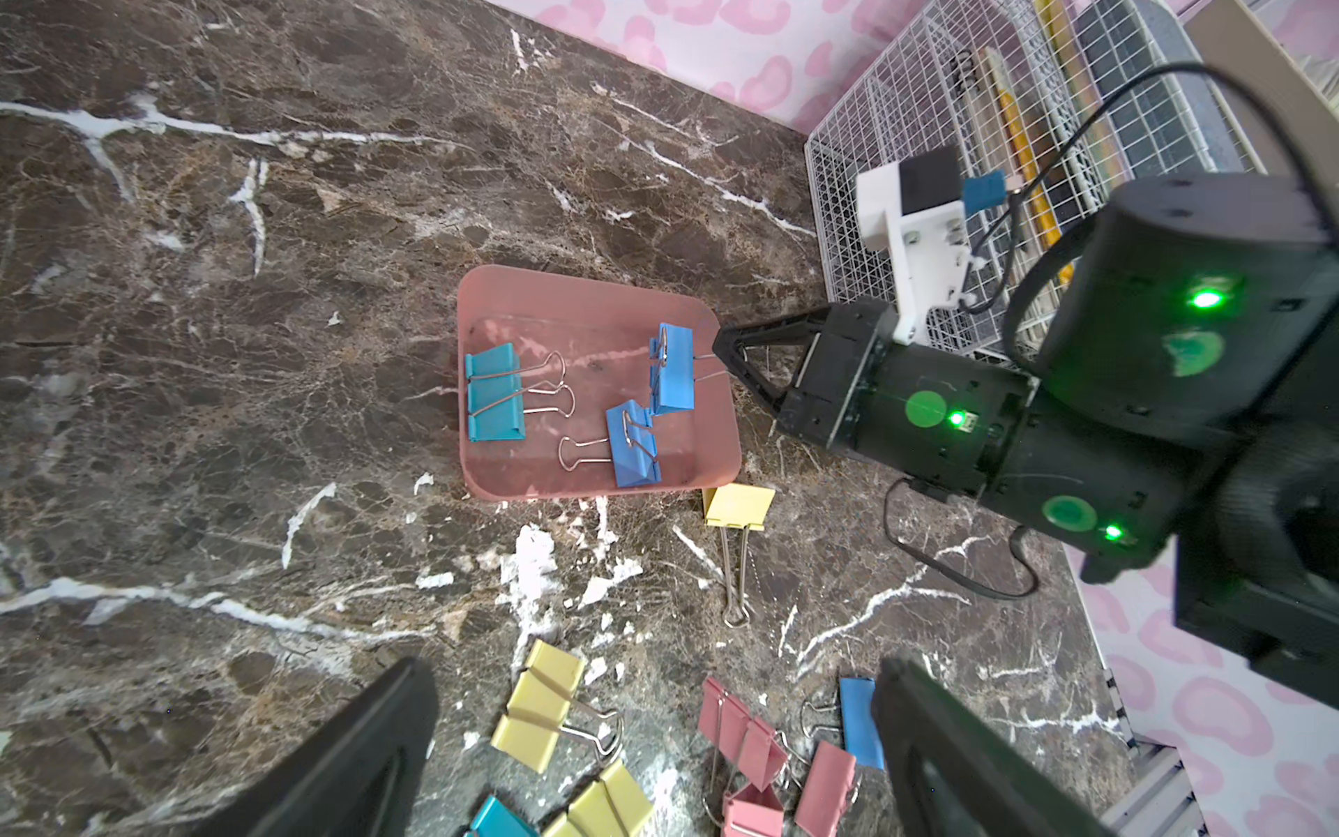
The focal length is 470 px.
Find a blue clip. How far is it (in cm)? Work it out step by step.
Location: (672, 370)
Edge pixels: (672, 325), (672, 412)
Apparent size = 412 - 325 = 87 px
Actual size ~ 5.3 cm
Depth = focal length * actual size / apparent size = 470 * 5.3 / 87 = 28.6 cm
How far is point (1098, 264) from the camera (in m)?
0.138
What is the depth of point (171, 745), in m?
0.194
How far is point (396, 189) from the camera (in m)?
0.308
